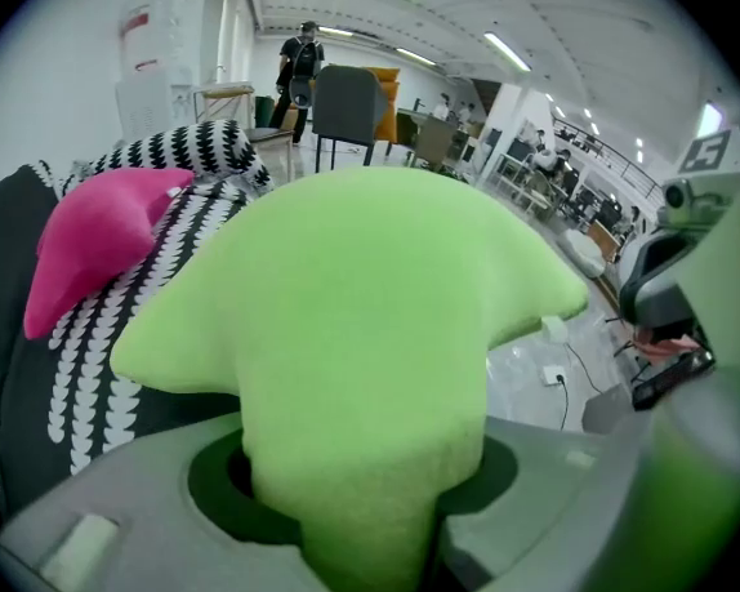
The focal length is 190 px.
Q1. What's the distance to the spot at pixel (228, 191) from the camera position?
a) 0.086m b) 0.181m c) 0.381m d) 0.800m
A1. c

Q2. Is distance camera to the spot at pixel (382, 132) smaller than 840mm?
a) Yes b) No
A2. b

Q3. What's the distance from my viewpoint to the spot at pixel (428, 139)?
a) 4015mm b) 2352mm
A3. b

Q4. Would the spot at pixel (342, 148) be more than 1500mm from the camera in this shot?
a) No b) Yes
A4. b

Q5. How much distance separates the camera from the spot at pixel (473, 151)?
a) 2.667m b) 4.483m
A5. b

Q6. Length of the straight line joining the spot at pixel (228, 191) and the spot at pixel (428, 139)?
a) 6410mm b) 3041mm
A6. b

